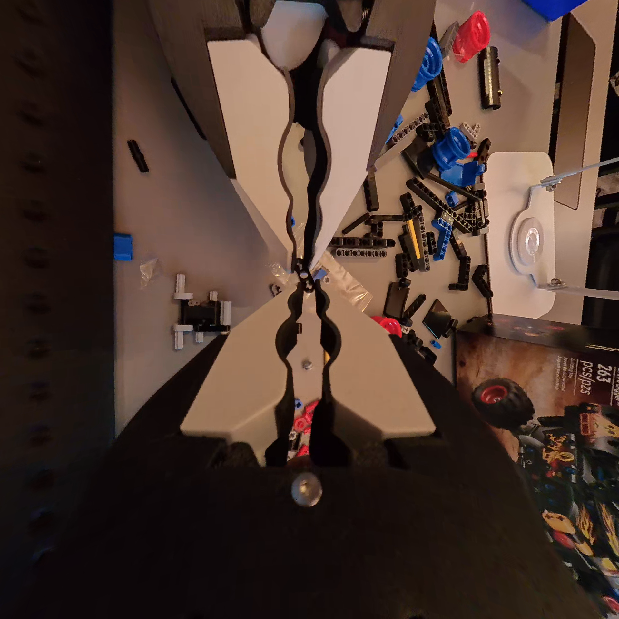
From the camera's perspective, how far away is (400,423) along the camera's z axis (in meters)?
0.065

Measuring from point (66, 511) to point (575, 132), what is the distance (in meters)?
0.708

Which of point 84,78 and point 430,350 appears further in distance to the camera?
point 430,350

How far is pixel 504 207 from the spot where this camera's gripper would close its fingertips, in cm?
31.7

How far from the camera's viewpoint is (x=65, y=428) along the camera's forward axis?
13.3cm

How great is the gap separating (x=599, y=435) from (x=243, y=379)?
0.283m

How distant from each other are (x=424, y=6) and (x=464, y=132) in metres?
0.247

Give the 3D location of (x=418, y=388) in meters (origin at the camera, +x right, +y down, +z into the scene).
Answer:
(0.031, 0.023, 0.075)

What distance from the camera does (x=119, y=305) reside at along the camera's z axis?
15.5 cm

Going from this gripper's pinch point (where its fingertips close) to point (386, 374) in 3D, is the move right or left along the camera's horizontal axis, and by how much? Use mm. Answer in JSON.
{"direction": "right", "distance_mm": 23}

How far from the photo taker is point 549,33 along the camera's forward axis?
34.5cm

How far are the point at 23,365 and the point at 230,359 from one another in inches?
4.63

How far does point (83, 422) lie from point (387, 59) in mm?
216

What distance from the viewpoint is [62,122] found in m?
0.124

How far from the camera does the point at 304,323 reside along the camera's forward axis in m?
0.213

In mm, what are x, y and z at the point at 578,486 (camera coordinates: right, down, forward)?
(223, 147, 216)

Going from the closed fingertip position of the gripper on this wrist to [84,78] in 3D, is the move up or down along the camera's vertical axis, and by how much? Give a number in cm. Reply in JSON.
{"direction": "up", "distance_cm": 10.0}

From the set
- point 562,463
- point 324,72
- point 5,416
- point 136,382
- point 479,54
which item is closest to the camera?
point 324,72

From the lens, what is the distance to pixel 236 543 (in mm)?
43

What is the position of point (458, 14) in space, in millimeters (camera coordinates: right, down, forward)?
(152, -301, 265)

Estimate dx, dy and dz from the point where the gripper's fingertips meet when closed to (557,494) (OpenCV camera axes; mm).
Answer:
(219, 178, 77)

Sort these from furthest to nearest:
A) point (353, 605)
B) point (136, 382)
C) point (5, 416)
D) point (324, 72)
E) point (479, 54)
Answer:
point (479, 54), point (136, 382), point (5, 416), point (324, 72), point (353, 605)

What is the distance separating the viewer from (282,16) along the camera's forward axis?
9.1 cm

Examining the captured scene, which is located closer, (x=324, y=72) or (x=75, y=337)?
(x=324, y=72)

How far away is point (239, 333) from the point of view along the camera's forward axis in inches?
3.72

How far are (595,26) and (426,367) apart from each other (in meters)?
0.687
